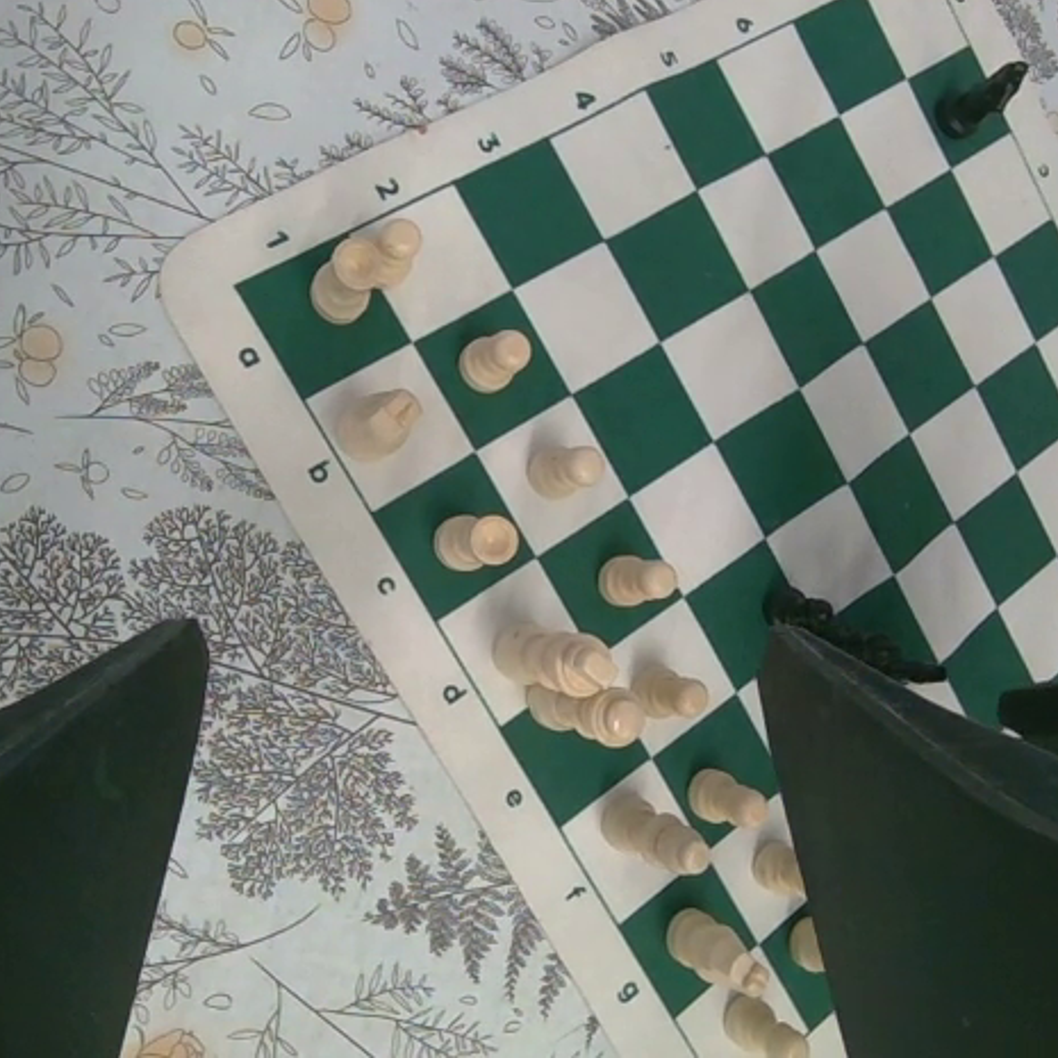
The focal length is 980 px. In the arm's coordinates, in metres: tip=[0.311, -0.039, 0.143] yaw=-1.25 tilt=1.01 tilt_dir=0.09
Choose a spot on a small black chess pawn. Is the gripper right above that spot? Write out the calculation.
Small black chess pawn: at (974, 103)
Where the gripper would land: (325, 632)
Error right in the picture ≈ 0.228 m
Error up in the picture ≈ 0.191 m
Picture right, in the arm's axes = (cos(yaw), sin(yaw)) = (cos(-1.25), sin(-1.25)) = (0.315, -0.949)
Picture up, in the arm's axes = (-sin(yaw), cos(yaw)) = (0.949, 0.315)
Move = error right * picture right + error up * picture up = 0.228 * (0.315, -0.949) + 0.191 * (0.949, 0.315) = (0.253, -0.156) m
Goal = tip + move = (0.311, -0.039) + (0.253, -0.156) = (0.564, -0.195) m
Distance to move = sqrt(0.253^2 + (-0.156)^2) = 0.297 m
Lined up (within 0.02 m)? 0.297 >= 0.02, so no
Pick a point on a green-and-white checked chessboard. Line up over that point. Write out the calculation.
Green-and-white checked chessboard: at (806, 285)
Where the gripper would land: (325, 632)
Error right in the picture ≈ 0.164 m
Error up in the picture ≈ 0.118 m
Picture right, in the arm's axes = (cos(yaw), sin(yaw)) = (cos(-1.25), sin(-1.25)) = (0.315, -0.949)
Picture up, in the arm's axes = (-sin(yaw), cos(yaw)) = (0.949, 0.315)
Move = error right * picture right + error up * picture up = 0.164 * (0.315, -0.949) + 0.118 * (0.949, 0.315) = (0.164, -0.118) m
Goal = tip + move = (0.311, -0.039) + (0.164, -0.118) = (0.475, -0.157) m
Distance to move = sqrt(0.164^2 + (-0.118)^2) = 0.202 m
Lined up before moving (within 0.02 m)? 0.202 >= 0.02, so no
